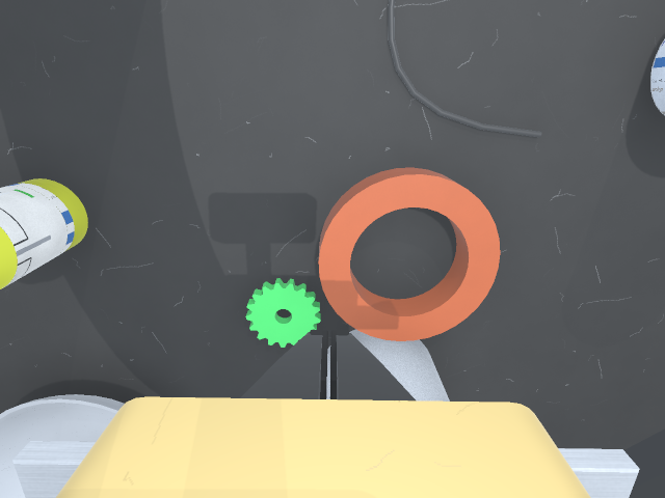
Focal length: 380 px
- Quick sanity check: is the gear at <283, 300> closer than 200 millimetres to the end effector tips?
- Yes.
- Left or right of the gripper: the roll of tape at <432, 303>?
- Right.
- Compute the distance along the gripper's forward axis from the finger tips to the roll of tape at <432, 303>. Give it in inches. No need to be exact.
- Approximately 4 inches.
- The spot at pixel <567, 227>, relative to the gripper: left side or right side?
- Right.
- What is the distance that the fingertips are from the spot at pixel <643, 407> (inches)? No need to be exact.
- Approximately 13 inches.
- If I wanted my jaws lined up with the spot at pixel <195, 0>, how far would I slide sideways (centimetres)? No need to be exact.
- Left 7 centimetres.
